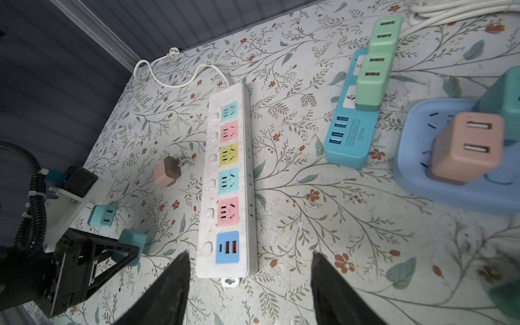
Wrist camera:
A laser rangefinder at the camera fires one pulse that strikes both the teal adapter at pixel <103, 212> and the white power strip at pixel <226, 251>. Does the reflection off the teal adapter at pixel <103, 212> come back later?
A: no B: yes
B
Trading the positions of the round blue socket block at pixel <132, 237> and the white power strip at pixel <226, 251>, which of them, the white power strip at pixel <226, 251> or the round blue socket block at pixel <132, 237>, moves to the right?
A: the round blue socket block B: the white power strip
A
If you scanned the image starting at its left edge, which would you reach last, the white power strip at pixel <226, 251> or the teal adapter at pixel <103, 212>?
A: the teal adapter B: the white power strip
B
